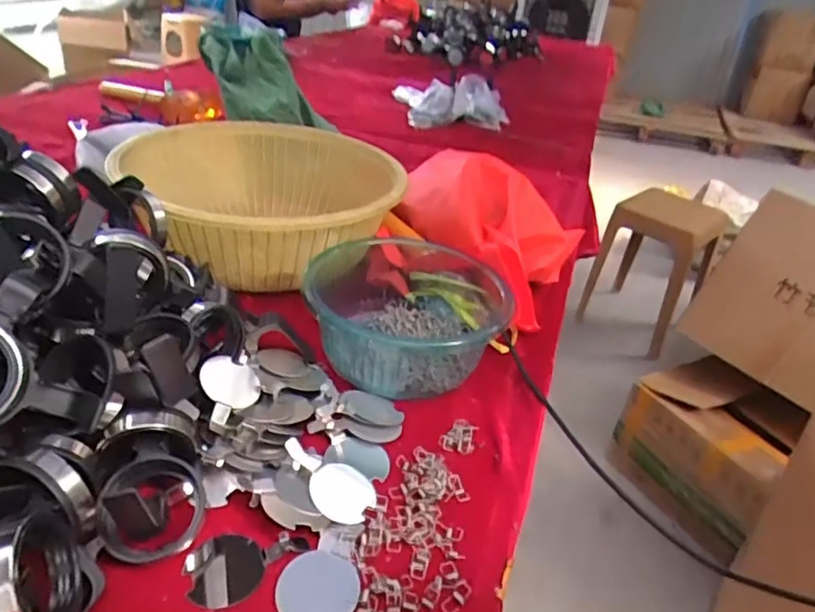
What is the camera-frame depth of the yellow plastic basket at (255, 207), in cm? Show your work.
Opposite edges: (106, 175), (407, 175)
Real size parallel to the image plane ≈ 40.4 cm
Size in pixels = 407 - 106 = 301 px
Focal length ≈ 590 px
Depth = focal length * real size / size in pixels = 590 * 40.4 / 301 = 79.2 cm
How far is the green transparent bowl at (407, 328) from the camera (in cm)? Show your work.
Opposite edges: (304, 299), (514, 299)
Real size parallel to the image plane ≈ 22.9 cm
Size in pixels = 514 - 304 = 210 px
Depth = focal length * real size / size in pixels = 590 * 22.9 / 210 = 64.3 cm
